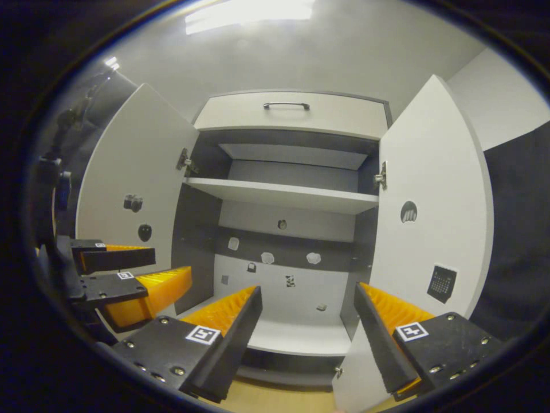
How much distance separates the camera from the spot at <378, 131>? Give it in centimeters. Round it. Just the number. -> 36
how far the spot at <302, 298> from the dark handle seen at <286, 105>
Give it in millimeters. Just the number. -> 685
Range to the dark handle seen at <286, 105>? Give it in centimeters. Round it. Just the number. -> 42
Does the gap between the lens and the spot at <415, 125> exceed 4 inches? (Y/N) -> Y
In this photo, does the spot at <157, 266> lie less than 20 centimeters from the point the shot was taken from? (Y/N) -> N
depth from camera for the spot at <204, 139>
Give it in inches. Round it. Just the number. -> 20
